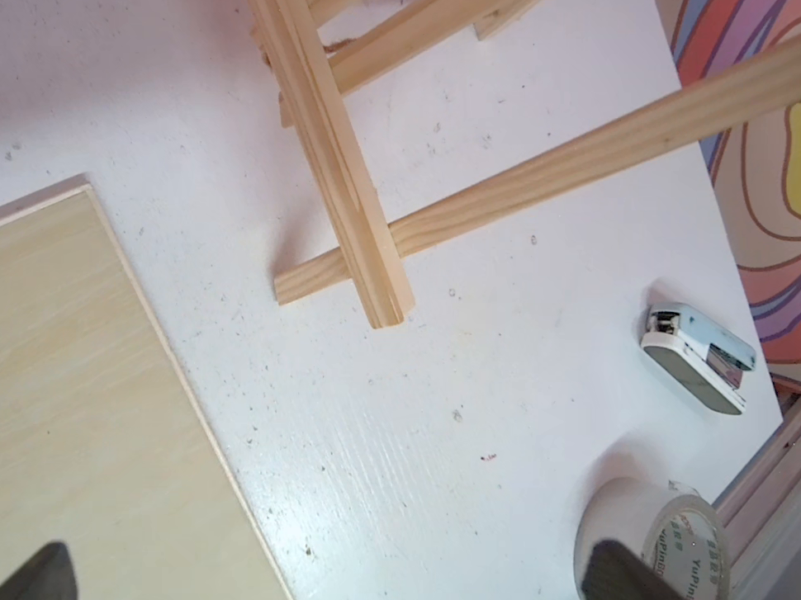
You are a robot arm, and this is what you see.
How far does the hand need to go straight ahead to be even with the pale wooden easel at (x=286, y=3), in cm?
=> 16.6
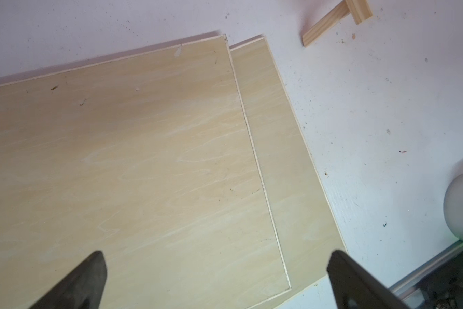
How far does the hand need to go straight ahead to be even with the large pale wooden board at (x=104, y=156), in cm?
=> 15.8
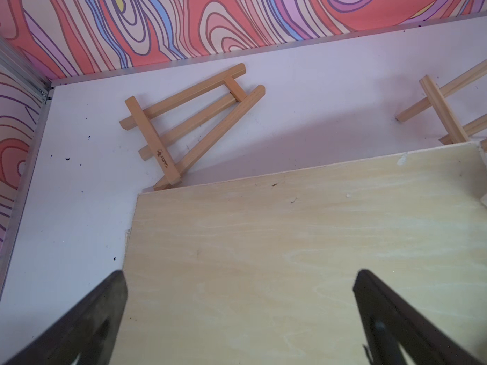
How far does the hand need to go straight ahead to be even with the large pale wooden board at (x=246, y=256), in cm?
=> 14.0
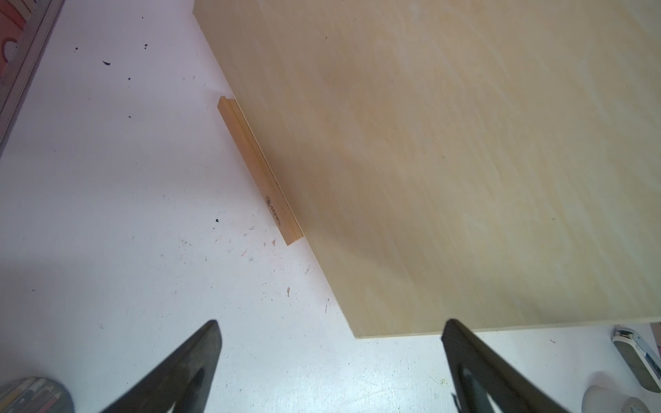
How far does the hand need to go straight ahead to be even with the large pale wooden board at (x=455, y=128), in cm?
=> 8.7
